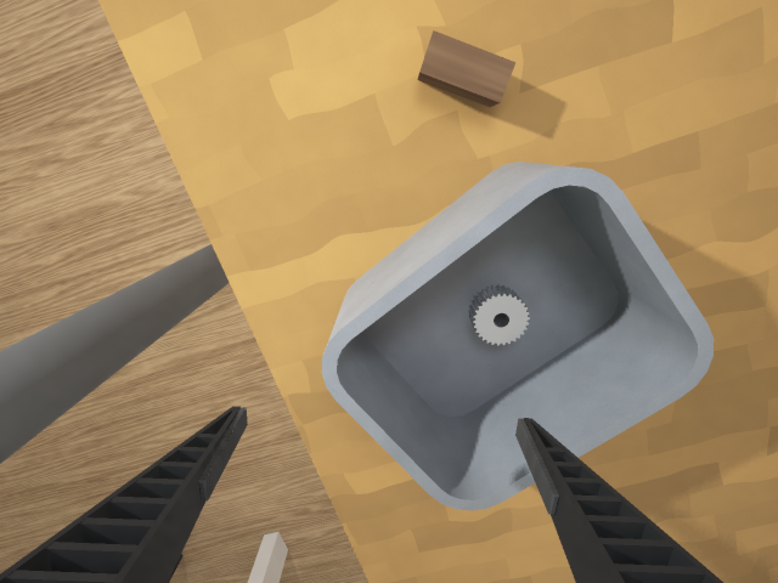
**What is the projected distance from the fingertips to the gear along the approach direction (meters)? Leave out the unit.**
0.130

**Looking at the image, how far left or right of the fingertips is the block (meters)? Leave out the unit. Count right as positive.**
0.041

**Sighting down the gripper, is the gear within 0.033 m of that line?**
No.

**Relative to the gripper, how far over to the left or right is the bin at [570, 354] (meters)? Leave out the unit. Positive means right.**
0.124

